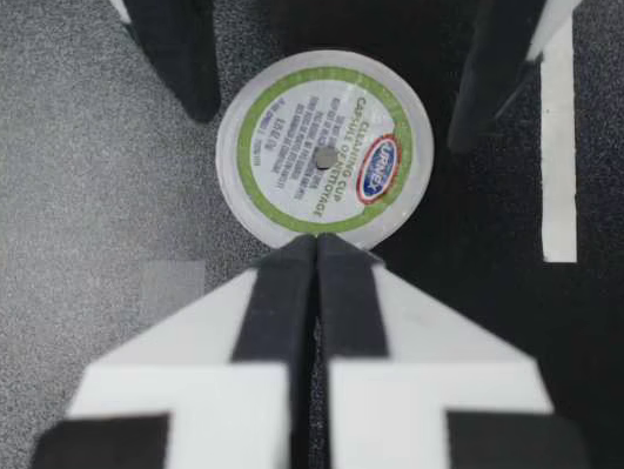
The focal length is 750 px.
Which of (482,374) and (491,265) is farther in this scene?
(491,265)

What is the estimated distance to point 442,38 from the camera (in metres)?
0.20

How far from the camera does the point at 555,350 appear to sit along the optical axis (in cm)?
18.4

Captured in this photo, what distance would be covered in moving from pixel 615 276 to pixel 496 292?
0.03m

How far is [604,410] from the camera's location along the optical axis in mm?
180

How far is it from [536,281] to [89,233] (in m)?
0.12

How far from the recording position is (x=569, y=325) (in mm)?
186

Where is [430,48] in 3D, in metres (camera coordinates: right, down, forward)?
(0.032, -0.050, 0.205)

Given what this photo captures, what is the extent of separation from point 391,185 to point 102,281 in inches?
3.29

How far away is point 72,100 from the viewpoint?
0.703ft

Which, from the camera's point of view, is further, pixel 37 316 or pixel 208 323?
pixel 37 316

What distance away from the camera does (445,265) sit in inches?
7.56

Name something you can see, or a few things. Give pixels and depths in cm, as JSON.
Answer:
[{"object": "capsule", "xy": [326, 149], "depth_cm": 17.5}]

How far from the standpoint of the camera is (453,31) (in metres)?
0.21

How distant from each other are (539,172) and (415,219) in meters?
0.04

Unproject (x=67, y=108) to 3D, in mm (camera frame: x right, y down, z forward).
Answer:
(-70, -36, 214)

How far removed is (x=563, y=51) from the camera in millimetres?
201
